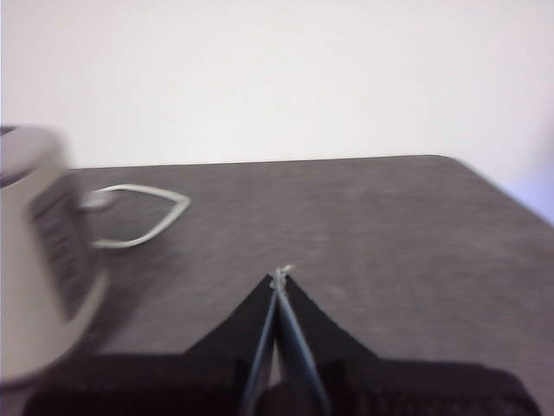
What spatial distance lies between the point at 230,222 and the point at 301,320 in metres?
0.47

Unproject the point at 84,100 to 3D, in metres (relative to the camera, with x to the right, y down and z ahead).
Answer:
(-0.359, -0.191, 0.707)

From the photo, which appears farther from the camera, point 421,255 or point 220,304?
point 421,255

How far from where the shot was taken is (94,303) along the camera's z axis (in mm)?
363

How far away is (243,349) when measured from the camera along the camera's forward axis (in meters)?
0.08

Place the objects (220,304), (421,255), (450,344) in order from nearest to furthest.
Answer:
(450,344) → (220,304) → (421,255)

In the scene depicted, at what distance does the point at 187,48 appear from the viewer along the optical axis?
67.8cm

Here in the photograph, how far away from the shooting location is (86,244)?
0.35m

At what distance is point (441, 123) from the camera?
77.1cm

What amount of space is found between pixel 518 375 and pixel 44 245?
0.39 meters

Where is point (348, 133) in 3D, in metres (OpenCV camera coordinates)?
(0.127, -0.144, 0.770)

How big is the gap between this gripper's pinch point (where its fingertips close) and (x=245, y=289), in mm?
302

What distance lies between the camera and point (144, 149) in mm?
758

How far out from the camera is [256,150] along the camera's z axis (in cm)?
77.4

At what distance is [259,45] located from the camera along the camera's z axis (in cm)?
68.3

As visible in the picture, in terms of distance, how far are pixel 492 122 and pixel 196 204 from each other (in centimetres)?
59.7

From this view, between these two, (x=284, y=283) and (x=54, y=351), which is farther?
(x=54, y=351)

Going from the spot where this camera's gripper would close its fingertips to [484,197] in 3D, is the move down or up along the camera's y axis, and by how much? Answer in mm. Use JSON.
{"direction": "up", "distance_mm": 41}

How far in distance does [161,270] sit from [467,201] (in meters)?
0.47

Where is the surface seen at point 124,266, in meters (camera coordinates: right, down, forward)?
(-0.190, 0.071, 0.466)

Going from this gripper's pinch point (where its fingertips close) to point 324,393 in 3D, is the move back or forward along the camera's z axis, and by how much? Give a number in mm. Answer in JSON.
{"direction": "back", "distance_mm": 64}

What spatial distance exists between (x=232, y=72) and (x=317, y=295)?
1.502ft

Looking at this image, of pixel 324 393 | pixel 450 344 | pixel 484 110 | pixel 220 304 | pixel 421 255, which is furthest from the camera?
pixel 484 110

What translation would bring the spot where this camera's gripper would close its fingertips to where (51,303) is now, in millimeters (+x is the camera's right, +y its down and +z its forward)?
(-176, 48, 164)

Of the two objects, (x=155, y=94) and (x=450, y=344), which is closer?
(x=450, y=344)

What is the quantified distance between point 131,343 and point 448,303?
314 mm

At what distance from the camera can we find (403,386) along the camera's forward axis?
2.16 inches
